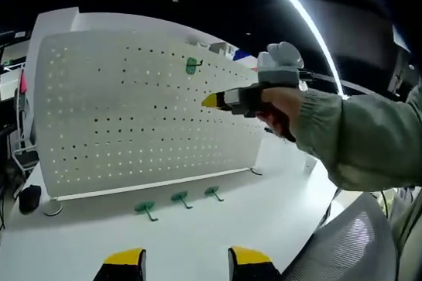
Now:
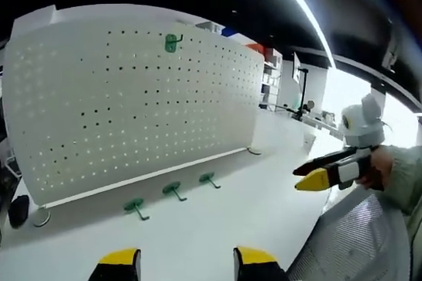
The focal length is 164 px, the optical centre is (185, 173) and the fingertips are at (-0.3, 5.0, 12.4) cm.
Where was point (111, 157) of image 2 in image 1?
[127, 162]
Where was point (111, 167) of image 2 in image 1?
[126, 171]
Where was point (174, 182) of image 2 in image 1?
[182, 191]
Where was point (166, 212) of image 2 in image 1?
[173, 217]
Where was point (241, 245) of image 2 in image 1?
[235, 245]
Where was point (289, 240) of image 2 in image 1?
[284, 248]
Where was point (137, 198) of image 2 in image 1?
[148, 201]
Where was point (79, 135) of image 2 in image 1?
[97, 138]
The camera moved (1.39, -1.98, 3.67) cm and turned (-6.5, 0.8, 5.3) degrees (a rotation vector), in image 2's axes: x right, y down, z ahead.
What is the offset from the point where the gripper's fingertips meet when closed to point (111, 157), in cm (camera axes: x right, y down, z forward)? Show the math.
In image 1: (127, 162)
Lens distortion: too large to triangulate
Depth ~ 32.1 cm
Right of the camera ~ -15.6 cm
Down from the camera ~ -3.3 cm
Offset = (right, down, depth) - fingertips = (-15.6, -3.3, 32.1) - (-0.3, 5.0, 12.4) = (-15.3, -8.3, 19.7) cm
If I closed now, would that point be between the fingertips? no
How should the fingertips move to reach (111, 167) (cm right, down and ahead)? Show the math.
In image 1: (126, 171)
Lens distortion: too large to triangulate
Depth ~ 33.1 cm
Right of the camera ~ -16.0 cm
Down from the camera ~ -1.2 cm
Offset = (right, down, depth) - fingertips = (-16.0, -1.2, 33.1) - (-0.3, 5.0, 12.4) = (-15.7, -6.2, 20.7) cm
If I closed now, would that point be between the fingertips? no
